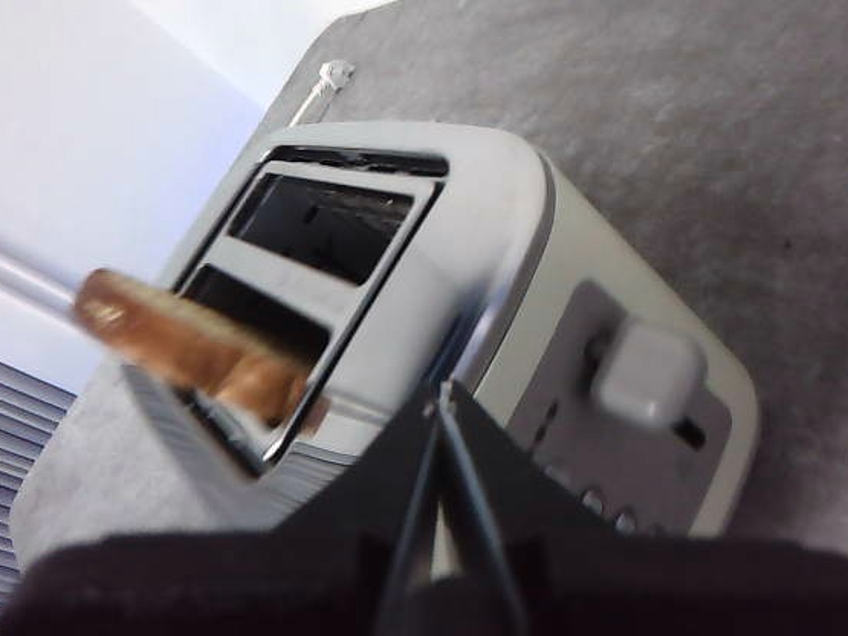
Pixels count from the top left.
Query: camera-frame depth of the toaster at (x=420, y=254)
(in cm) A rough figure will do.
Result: 21 centimeters
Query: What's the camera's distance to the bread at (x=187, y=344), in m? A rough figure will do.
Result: 0.23 meters
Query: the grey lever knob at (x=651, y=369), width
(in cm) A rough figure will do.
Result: 3 centimeters
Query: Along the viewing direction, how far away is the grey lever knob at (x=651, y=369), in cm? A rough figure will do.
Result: 19 centimeters
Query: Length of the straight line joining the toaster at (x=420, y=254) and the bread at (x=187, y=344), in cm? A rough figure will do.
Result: 8 centimeters
